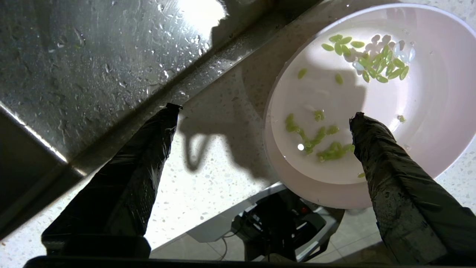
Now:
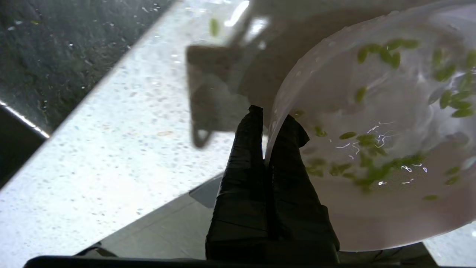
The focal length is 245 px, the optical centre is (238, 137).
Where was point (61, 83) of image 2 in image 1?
[89, 103]
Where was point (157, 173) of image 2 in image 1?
[232, 173]
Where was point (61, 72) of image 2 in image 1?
[92, 92]
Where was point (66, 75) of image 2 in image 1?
[96, 95]
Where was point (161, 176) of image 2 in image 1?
[235, 176]
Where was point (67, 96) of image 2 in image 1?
[92, 115]
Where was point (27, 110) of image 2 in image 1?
[44, 129]
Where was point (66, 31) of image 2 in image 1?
[107, 55]
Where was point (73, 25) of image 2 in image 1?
[115, 49]
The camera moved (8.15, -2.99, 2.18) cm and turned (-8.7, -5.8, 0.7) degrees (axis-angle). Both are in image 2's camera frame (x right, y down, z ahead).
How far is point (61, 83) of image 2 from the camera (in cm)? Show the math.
Match in image 1: (89, 103)
Lens distortion: small
Corrected for the turn = (89, 103) rotated by (8.7, 5.8, -0.7) degrees = (116, 69)
Disparity in x = 116 - 61 = 55 px
Pixels from centre = 116 - 238 = -122 px
Depth = (focal length · move right - pixels from centre · move ahead) / disparity = (245 · 8.15 - (-122) · 2.18) / 55 = (1996.75 - (-265.96)) / 55 = 2262.71 / 55 = 41.1 cm
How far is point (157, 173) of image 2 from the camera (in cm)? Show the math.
Match in image 1: (232, 173)
Lens distortion: small
Corrected for the turn = (232, 173) rotated by (8.7, 5.8, -0.7) degrees = (257, 135)
Disparity in x = 257 - 157 = 100 px
Pixels from centre = 257 - 238 = 19 px
Depth = (focal length · move right - pixels from centre · move ahead) / disparity = (245 · 8.15 - 19 · 2.18) / 100 = (1996.75 - 41.42) / 100 = 1955.33 / 100 = 19.6 cm
